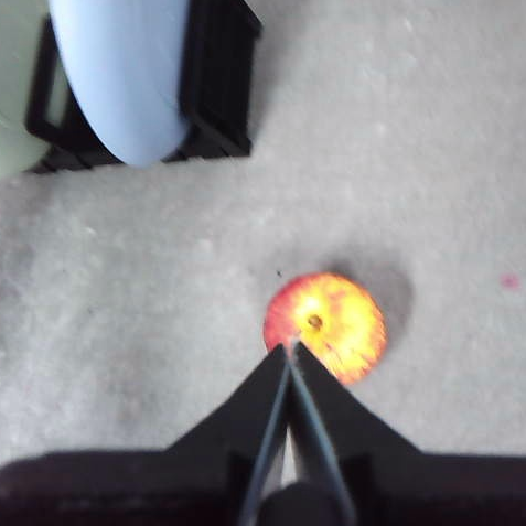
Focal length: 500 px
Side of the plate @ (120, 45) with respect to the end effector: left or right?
Left.
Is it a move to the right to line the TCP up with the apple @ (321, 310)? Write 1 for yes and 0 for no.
1
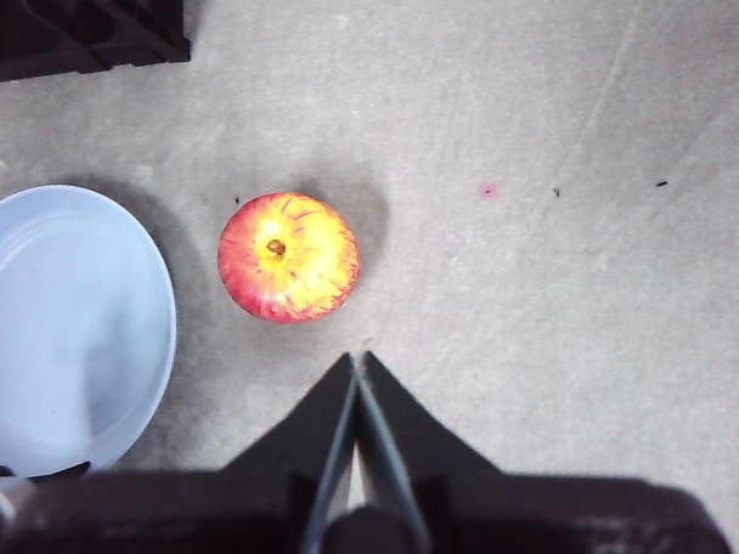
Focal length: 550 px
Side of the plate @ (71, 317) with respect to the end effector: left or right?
Left.
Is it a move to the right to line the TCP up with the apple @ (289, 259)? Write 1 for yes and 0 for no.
0
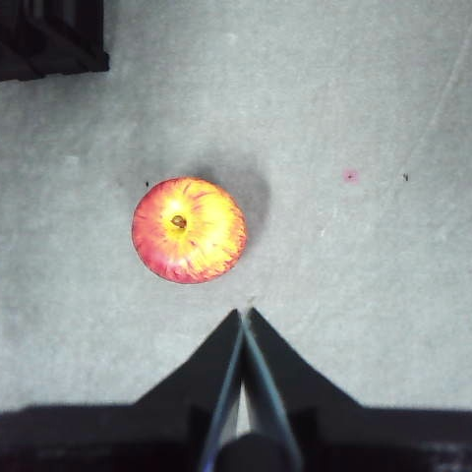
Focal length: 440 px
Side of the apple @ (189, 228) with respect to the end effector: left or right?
Left.
